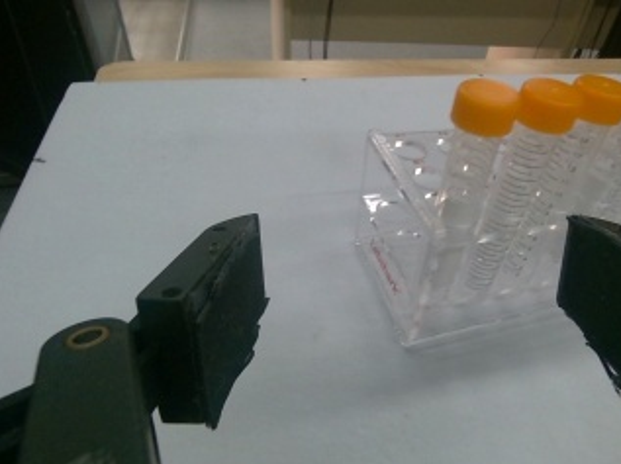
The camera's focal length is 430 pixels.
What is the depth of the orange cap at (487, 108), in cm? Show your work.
True size ≈ 2.0 cm
Edge pixels: (454, 100), (515, 115)
Size in the image = √((515 - 454)² + (115 - 100)²) = 63 px
Distance from the camera = focal length · true size / size in the image = 430 · 2.0 / 63 = 13.7 cm
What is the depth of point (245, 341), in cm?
8.3
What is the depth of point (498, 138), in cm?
13.8
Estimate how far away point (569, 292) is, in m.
0.10
